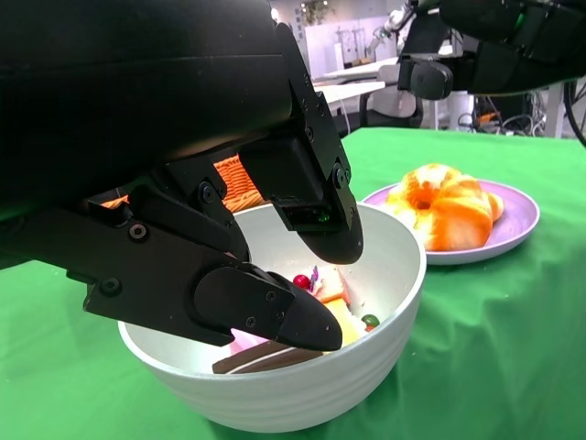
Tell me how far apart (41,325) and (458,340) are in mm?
416

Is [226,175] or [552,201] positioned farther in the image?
[226,175]

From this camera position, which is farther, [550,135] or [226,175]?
[550,135]

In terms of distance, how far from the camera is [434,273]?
1.141 feet

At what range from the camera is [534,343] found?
0.32m

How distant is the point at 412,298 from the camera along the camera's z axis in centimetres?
18.8

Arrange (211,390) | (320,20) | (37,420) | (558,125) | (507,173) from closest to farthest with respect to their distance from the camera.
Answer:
(211,390) → (37,420) → (507,173) → (558,125) → (320,20)

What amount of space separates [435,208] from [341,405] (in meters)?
0.23

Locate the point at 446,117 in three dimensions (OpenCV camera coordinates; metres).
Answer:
(1.137, -0.795, 2.756)

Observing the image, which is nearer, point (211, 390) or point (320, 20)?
point (211, 390)

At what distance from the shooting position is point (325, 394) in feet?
0.54

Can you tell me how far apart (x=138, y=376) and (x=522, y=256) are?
36.8cm

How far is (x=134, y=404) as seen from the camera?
27.2 cm

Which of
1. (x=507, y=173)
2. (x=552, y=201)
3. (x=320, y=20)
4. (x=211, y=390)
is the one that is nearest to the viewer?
(x=211, y=390)

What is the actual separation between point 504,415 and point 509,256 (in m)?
0.14

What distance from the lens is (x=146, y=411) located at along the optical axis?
0.868ft

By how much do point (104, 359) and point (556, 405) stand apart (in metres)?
0.40

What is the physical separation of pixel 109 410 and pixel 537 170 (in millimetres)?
593

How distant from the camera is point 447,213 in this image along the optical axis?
13.42 inches

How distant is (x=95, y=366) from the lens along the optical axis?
1.034 feet

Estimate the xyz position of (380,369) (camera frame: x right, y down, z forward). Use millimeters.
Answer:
(43, 77, 187)

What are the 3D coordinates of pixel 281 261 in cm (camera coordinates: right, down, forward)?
(-1.7, 4.0, 36.1)

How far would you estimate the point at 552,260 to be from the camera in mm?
339
